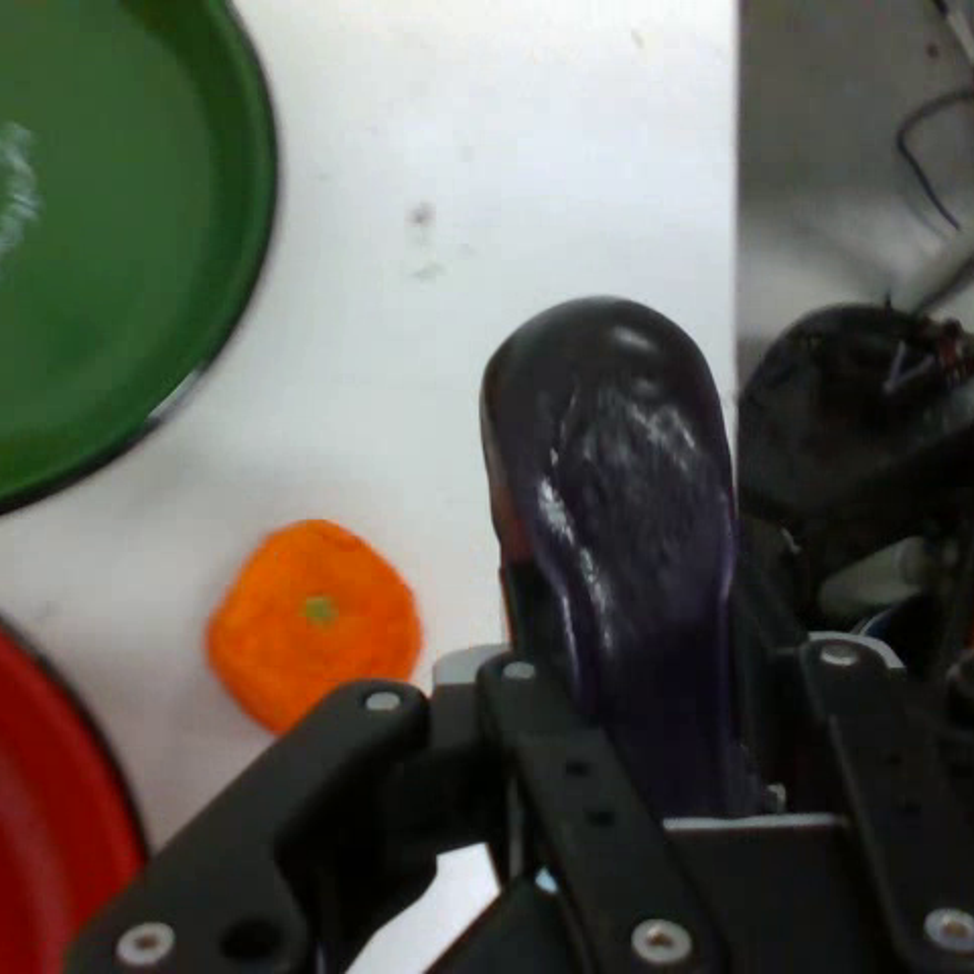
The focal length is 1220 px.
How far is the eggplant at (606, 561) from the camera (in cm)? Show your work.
Physical span ≈ 3.5 cm
Endpoints: (505, 574), (734, 547)
Apparent span = √((734 − 505)² + (574 − 547)²) = 231 px
Depth = focal length × physical span ÷ apparent span = 1220 × 3.5 ÷ 231 = 18.5 cm
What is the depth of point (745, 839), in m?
0.12
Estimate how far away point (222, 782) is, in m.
0.35
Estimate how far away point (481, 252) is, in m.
0.40
